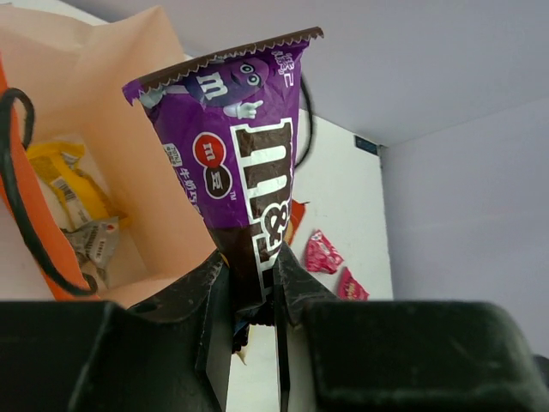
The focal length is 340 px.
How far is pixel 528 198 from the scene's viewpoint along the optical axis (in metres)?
0.711

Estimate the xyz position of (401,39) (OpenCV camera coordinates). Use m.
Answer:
(0.221, -0.279, 0.550)

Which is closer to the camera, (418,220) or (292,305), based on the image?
(292,305)

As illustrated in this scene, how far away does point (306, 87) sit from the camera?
681 mm

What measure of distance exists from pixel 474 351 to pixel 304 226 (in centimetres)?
66.0

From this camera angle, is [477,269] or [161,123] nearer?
[161,123]

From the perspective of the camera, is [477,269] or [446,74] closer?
[446,74]

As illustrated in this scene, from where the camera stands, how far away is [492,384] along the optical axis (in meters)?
0.029

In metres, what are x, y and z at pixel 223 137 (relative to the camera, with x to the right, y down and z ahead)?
(-0.013, -0.020, 0.096)

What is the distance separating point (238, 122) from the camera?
3.78 inches

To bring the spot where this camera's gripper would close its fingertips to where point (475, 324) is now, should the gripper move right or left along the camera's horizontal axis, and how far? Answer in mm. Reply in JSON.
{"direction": "right", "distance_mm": 25}

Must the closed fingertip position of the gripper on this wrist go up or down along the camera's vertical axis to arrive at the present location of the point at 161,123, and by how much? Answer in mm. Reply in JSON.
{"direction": "up", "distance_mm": 42}

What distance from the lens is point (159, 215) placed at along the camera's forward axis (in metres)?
0.372

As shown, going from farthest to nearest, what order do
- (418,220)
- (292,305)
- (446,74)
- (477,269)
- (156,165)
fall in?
1. (418,220)
2. (477,269)
3. (446,74)
4. (156,165)
5. (292,305)

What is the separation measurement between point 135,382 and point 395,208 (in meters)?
0.962

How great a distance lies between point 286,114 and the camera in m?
0.103

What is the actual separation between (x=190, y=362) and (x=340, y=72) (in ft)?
2.160

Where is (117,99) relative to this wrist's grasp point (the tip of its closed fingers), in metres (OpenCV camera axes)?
(-0.142, -0.124, 0.177)

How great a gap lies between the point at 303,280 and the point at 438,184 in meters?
0.876

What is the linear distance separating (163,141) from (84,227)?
0.362 meters

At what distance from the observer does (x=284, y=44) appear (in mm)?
98

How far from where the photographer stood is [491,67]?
621 mm

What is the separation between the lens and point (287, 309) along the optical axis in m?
0.074

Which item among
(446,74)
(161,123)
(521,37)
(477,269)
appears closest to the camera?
(161,123)

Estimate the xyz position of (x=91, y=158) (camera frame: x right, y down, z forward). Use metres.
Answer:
(-0.225, -0.065, 0.425)

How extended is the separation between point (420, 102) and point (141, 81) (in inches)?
30.53

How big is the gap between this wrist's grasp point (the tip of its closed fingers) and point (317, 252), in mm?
539
